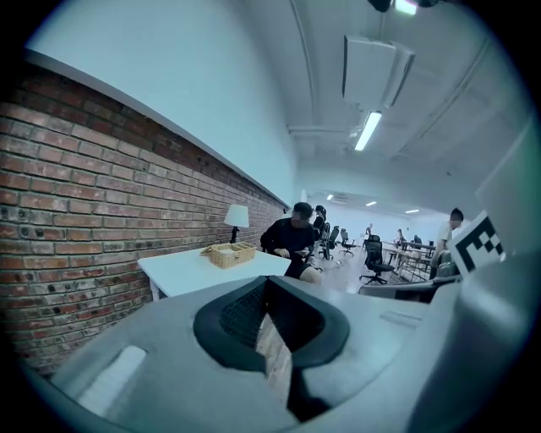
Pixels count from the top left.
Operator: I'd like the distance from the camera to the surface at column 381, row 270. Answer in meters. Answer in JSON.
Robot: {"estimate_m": 2.08}
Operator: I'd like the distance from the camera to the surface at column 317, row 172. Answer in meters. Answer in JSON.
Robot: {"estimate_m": 3.53}
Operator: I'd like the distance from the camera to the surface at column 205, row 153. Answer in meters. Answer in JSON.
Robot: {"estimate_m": 0.84}
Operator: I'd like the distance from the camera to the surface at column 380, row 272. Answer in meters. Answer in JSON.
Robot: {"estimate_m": 2.17}
